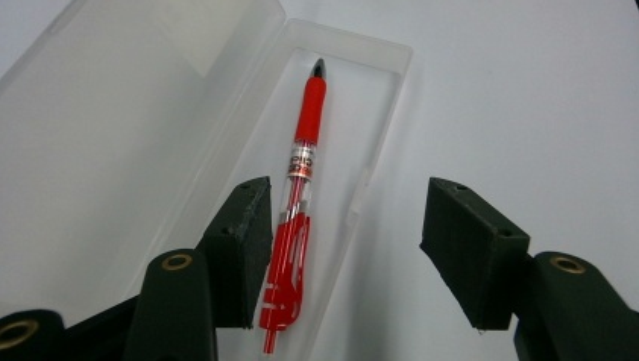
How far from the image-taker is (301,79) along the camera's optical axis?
19.2cm

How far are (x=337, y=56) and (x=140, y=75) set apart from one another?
0.113 metres

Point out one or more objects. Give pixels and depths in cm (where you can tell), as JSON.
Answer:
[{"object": "clear plastic case", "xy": [355, 143]}, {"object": "red pen", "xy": [299, 197], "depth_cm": 15.3}]

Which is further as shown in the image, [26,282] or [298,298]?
[298,298]

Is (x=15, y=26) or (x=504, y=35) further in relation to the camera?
(x=15, y=26)

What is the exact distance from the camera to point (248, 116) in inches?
7.24

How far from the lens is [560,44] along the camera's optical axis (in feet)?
0.629

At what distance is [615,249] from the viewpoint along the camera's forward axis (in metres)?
0.147

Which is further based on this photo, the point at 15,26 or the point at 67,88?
the point at 15,26

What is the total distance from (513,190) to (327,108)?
0.104 m

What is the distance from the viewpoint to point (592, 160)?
163 millimetres

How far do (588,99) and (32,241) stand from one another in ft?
0.841

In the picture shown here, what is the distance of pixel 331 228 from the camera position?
6.18 inches

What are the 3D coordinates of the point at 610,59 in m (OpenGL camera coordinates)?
(0.166, 0.069, -0.186)

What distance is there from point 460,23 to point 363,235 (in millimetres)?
148

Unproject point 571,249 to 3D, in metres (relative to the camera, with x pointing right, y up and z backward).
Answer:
(0.114, -0.031, -0.148)

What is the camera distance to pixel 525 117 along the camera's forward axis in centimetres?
17.4

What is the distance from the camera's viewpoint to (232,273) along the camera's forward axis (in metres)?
0.072
